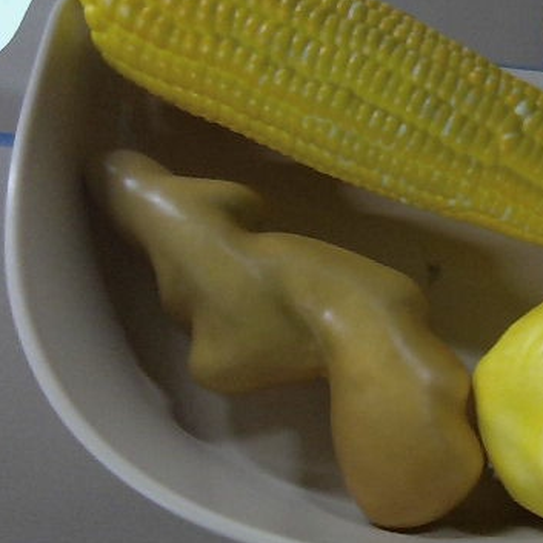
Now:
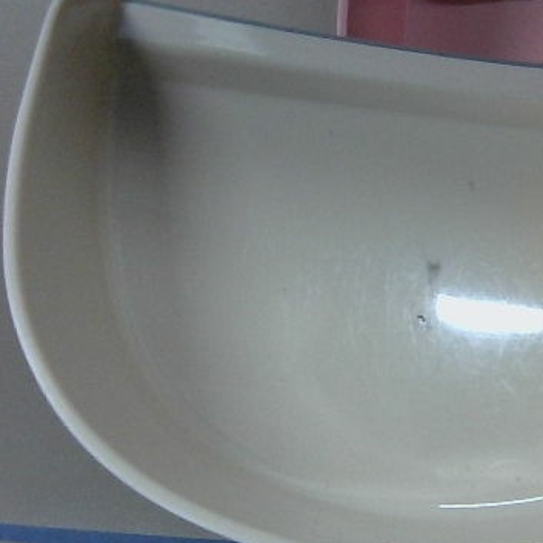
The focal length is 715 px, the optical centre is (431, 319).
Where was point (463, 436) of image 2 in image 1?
out of view
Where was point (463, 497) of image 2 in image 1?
out of view
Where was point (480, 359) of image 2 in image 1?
out of view
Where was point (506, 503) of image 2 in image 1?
out of view
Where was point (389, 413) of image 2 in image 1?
out of view
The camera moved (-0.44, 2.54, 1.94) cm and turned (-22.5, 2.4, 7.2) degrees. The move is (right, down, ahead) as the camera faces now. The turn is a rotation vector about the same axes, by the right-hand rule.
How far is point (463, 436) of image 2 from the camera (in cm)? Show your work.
In image 1: out of view, so can't triangulate
Depth by eye: about 20.9 cm
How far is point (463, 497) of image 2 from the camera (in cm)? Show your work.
In image 1: out of view, so can't triangulate
Depth by eye: about 19.8 cm
